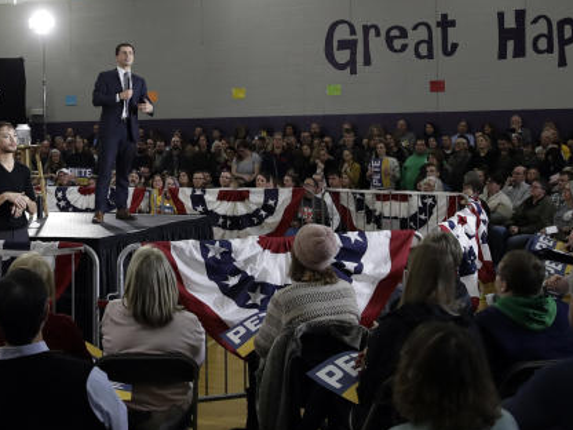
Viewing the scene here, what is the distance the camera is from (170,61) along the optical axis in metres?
16.2

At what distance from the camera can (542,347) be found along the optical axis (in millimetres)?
3254

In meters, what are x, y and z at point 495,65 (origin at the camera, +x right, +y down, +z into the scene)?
(3.38, -2.49, 14.60)

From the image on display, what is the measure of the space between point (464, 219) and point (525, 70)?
763 centimetres

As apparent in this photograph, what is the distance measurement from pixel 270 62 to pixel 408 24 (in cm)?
252

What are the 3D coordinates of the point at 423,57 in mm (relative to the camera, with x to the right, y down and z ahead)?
(2298, -2714, 14921)

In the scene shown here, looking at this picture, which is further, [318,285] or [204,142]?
[204,142]

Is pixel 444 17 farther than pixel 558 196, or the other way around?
pixel 444 17

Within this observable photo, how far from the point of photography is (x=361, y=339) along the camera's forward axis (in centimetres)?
378

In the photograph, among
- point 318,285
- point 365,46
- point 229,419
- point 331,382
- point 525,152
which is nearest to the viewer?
point 331,382

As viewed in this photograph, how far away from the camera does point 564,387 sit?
93.7 inches

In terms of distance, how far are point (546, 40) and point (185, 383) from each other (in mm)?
12319

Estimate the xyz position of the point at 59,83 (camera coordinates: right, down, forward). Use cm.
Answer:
(-467, -272, 1692)

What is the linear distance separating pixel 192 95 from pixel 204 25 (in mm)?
1365

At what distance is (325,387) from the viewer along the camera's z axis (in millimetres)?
3578

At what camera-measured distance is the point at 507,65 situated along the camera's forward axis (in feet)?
47.8

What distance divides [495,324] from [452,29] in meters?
12.2

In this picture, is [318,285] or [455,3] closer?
[318,285]

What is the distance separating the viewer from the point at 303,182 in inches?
532

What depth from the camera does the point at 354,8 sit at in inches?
598

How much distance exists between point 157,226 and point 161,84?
9.68m

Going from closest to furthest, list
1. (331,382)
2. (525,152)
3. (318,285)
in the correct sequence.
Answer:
(331,382), (318,285), (525,152)

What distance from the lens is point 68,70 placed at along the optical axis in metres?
16.8
